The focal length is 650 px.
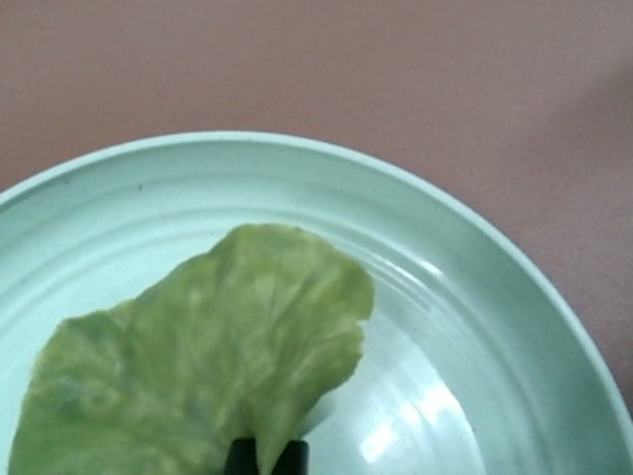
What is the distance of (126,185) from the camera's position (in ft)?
0.60

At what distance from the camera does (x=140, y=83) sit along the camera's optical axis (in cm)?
23.0

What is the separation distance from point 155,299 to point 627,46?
19.2 cm

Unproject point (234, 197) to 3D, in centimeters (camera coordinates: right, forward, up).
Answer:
(-2.4, 18.7, 1.1)

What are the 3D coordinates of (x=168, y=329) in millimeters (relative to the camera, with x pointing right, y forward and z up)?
(-37, 160, -23)

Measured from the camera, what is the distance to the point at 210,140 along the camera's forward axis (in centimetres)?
18.1

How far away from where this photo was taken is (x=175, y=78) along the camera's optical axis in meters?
0.23

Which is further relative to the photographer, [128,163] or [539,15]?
[539,15]

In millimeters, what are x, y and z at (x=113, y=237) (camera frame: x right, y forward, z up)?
(-58, 185, 0)

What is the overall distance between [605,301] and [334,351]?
90 millimetres

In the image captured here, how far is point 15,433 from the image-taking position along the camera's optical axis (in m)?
0.15

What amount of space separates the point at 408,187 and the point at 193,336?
0.07 m

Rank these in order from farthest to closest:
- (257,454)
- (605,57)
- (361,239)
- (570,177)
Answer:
(605,57), (570,177), (361,239), (257,454)

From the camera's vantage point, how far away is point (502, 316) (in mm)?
172

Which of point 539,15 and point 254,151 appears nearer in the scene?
point 254,151

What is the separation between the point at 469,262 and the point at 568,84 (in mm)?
94

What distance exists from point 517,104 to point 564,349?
3.82 inches

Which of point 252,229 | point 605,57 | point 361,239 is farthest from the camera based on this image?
point 605,57

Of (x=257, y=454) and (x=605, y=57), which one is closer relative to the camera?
(x=257, y=454)

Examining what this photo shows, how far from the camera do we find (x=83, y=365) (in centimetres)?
15.8

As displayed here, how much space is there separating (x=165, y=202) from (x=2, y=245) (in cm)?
4.6

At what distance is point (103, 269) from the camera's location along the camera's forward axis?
0.18 m

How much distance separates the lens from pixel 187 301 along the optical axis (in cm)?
16.1
